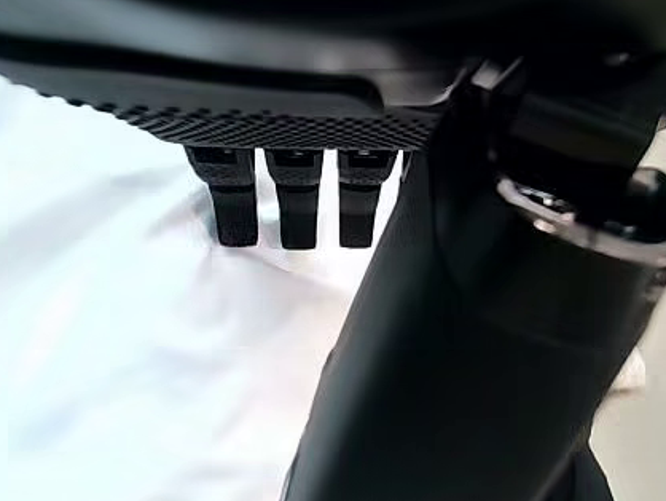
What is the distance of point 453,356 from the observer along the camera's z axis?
0.066 meters

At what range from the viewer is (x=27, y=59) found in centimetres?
7.3

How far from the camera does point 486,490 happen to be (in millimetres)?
77

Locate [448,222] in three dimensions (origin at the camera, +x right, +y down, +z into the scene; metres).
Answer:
(0.015, -0.004, 0.062)

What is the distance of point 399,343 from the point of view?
0.070 meters

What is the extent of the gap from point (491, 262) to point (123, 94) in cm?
5.6

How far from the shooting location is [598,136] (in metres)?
0.060

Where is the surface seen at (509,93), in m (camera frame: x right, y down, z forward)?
(0.022, -0.020, 0.061)

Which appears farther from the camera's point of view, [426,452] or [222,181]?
[222,181]

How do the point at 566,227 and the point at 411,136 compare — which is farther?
the point at 411,136

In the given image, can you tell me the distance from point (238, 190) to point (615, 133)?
119 mm

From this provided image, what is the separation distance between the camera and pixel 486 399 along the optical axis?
0.068m

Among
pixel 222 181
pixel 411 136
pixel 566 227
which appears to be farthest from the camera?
pixel 222 181

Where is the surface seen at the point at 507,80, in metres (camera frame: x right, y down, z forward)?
(0.022, -0.022, 0.061)

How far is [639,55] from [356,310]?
0.173 ft

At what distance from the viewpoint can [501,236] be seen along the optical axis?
0.059m

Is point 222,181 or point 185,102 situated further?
point 222,181

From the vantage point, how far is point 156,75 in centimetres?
6.2

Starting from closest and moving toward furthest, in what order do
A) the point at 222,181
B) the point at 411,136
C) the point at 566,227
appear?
1. the point at 566,227
2. the point at 411,136
3. the point at 222,181

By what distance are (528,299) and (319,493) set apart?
57mm

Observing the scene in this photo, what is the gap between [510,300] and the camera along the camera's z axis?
0.060 meters
